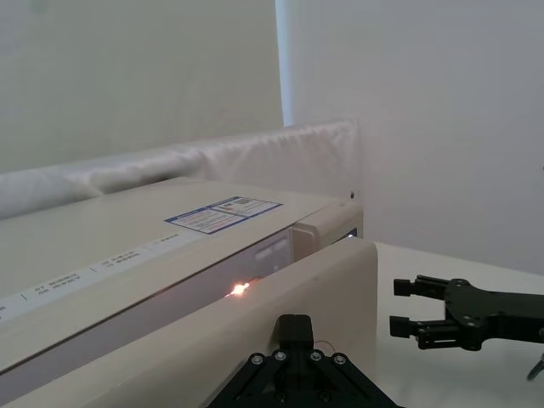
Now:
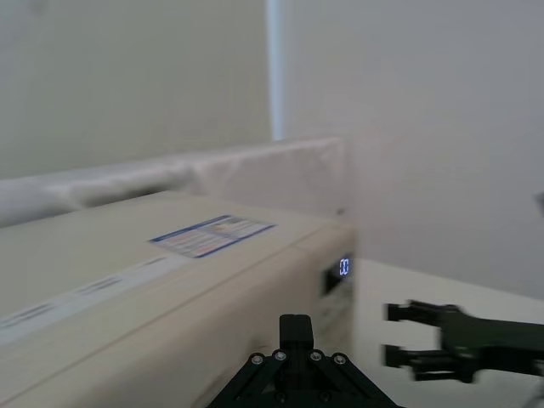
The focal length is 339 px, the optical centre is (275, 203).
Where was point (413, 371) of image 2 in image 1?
[420, 340]
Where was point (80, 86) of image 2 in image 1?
[94, 78]
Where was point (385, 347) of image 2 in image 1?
[392, 318]
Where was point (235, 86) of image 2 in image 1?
[244, 73]
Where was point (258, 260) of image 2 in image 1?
[266, 234]
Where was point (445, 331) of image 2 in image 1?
[450, 302]
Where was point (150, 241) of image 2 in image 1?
[165, 221]
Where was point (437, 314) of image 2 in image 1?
[443, 288]
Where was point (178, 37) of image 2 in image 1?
[187, 27]
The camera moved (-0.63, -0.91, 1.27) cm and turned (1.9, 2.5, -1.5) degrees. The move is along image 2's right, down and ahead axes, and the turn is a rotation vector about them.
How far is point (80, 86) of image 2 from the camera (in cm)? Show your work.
In image 1: (94, 78)
Lens distortion: small
Corrected for the turn = (94, 78) rotated by (-1.9, -2.5, 1.5) degrees = (80, 83)
Parallax in y = 83 - 86 = -3 px, too small to triangulate
Estimated depth ≈ 49.3 cm
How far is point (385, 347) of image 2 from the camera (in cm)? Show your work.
In image 1: (392, 318)
Lens distortion: small
Corrected for the turn = (392, 318) rotated by (-1.9, -2.5, 1.5) degrees = (374, 332)
Parallax in y = 332 - 347 = -15 px
Pixels from centre = 332 - 203 = 129 px
Depth = (focal length * move down - pixels from centre * move ahead) / parallax = (339 * (-0.91) - 129 * 1.27) / (-15) = (-308.49 - 163.83) / (-15) = -472.32 / (-15) = 31.5 cm
